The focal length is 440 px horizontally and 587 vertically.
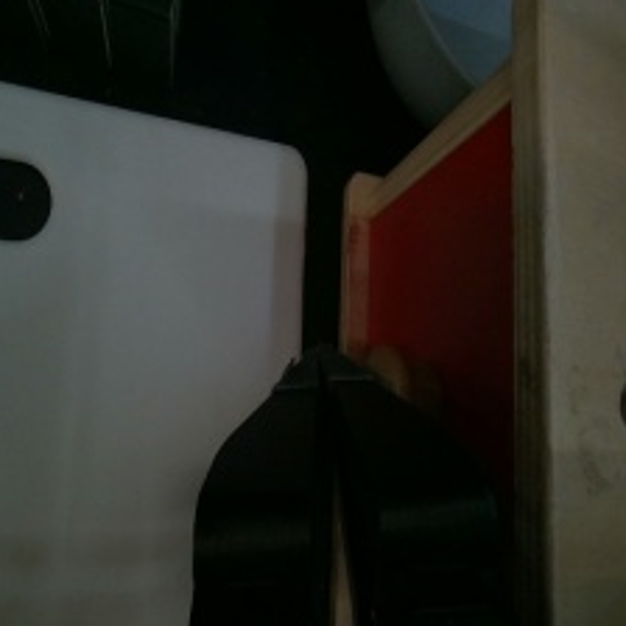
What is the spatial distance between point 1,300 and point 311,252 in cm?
10.9

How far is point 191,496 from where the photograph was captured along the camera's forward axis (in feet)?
0.505

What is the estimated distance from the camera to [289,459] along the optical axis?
82mm

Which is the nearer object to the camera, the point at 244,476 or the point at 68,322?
the point at 244,476

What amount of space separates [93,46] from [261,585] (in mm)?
144

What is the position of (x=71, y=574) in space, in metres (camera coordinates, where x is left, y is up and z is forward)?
(0.080, -0.065, 0.139)

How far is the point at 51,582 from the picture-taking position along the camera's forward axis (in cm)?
13.7

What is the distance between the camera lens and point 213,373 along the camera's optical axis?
0.160 meters

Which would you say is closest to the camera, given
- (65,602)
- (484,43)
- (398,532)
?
(398,532)

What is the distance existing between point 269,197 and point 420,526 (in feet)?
0.400

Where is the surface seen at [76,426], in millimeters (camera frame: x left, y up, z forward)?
(80, -29, 143)

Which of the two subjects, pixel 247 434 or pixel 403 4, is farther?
pixel 403 4

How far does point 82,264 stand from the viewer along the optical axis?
148mm

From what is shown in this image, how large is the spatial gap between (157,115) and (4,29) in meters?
0.053

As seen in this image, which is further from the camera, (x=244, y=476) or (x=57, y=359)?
(x=57, y=359)

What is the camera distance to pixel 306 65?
181mm

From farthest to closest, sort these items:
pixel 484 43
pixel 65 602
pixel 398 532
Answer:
pixel 484 43 → pixel 65 602 → pixel 398 532

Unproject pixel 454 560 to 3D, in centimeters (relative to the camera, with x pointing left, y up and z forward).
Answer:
(-2.3, -3.0, 7.1)

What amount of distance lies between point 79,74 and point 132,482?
11.0 centimetres

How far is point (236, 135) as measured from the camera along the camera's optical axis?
0.169 metres

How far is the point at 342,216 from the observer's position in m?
0.181

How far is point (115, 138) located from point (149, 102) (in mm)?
16

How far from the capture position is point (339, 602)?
0.520 ft
